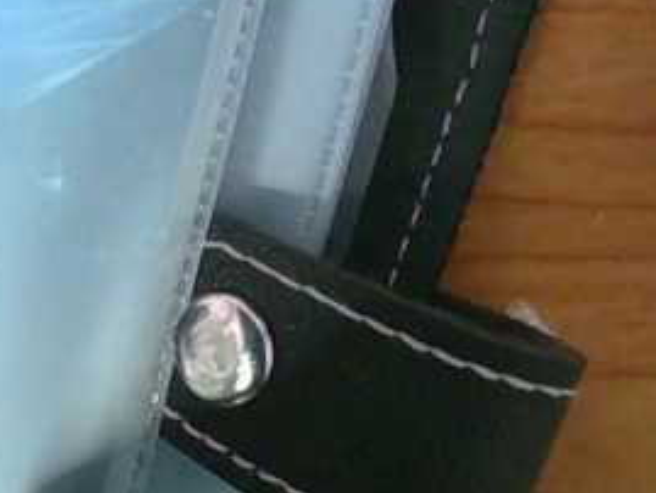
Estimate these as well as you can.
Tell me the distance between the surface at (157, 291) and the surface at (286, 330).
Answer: ~1.3 centimeters
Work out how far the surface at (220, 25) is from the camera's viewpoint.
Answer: Somewhere near 8.1 centimeters.
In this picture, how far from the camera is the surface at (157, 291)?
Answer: Maybe 8.4 centimeters.
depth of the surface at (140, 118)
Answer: It's 8.4 centimeters away.
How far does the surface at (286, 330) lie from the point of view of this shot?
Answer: Around 8.0 centimeters.
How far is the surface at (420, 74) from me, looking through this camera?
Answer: Close to 8.7 centimeters.
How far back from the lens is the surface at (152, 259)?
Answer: It's roughly 8.4 centimeters from the lens.
